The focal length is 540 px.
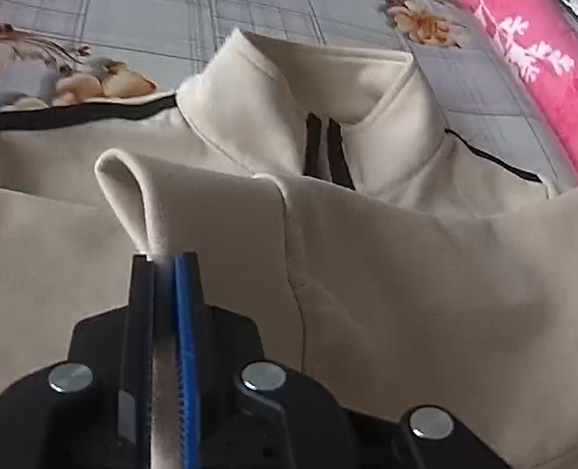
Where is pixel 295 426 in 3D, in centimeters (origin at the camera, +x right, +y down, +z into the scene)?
(0.2, 2.9, 7.7)

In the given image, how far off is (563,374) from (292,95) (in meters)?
0.23

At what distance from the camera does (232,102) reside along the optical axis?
0.29 metres

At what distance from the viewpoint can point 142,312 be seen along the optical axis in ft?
0.33

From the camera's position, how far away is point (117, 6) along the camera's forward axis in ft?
1.21

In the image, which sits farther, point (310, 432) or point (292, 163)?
point (292, 163)

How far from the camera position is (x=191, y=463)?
7.4 centimetres

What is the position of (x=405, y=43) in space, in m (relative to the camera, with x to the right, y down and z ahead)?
(0.119, -0.178, 0.493)

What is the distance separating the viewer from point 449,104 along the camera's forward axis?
1.497 feet

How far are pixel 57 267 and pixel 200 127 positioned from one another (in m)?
0.12

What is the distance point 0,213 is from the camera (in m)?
0.22

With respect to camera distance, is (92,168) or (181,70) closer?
(92,168)

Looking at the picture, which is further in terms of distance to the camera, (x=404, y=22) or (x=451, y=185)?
(x=404, y=22)

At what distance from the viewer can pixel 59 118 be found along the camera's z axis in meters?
0.27

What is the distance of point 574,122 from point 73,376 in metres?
0.57

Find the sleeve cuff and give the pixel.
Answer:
(130, 193)

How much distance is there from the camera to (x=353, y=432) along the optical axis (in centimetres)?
8.4

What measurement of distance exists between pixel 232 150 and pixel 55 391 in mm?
237
